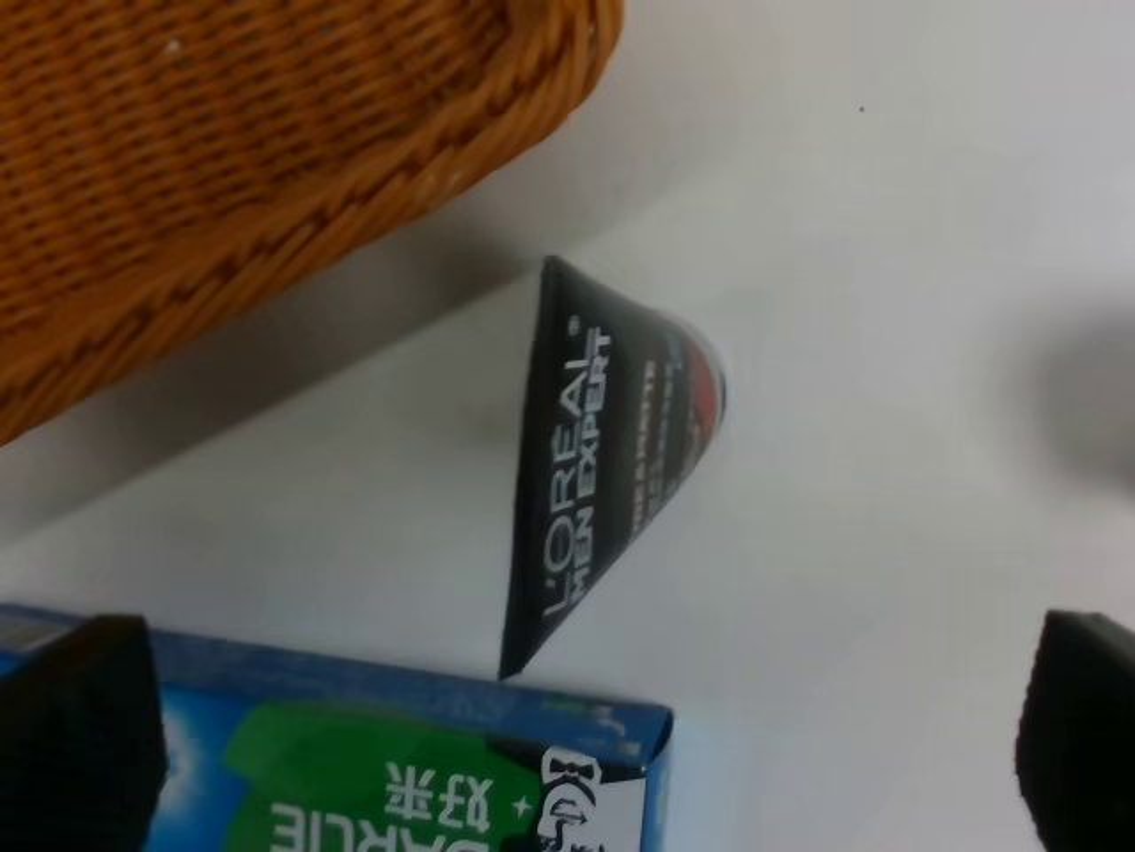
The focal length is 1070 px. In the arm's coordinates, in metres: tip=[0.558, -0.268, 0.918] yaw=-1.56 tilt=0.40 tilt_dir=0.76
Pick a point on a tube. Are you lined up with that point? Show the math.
Tube: pixel (596, 460)
Going straight down, the gripper lands at: (770, 473)
Error right in the picture ≈ -0.024 m
Error up in the picture ≈ 0.016 m
Picture right, in the arm's axes = (cos(yaw), sin(yaw)) = (cos(-1.56), sin(-1.56)) = (0.011, -1.000)
Picture up, in the arm's axes = (-sin(yaw), cos(yaw)) = (1.000, 0.011)
Move = error right × picture right + error up × picture up = -0.024 × (0.011, -1.000) + 0.016 × (1.000, 0.011) = (0.016, 0.024) m
Goal = tip + move = (0.558, -0.268) + (0.016, 0.024) = (0.574, -0.244) m
Length of the move = √(0.016² + 0.024²) = 0.029 m
Lined up (within 0.02 m)? 0.029 ≥ 0.02, so no
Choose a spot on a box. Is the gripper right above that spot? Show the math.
Box: pixel (391, 765)
Going straight down, the gripper lands at: (770, 473)
Error right in the picture ≈ -0.101 m
Error up in the picture ≈ -0.080 m
Picture right, in the arm's axes = (cos(yaw), sin(yaw)) = (cos(-1.56), sin(-1.56)) = (0.011, -1.000)
Picture up, in the arm's axes = (-sin(yaw), cos(yaw)) = (1.000, 0.011)
Move = error right × picture right + error up × picture up = -0.101 × (0.011, -1.000) + (-0.080) × (1.000, 0.011) = (-0.081, 0.100) m
Goal = tip + move = (0.558, -0.268) + (-0.081, 0.100) = (0.477, -0.168) m
Length of the move = √((-0.081)² + 0.100²) = 0.129 m
Lined up (within 0.02 m)? 0.129 ≥ 0.02, so no
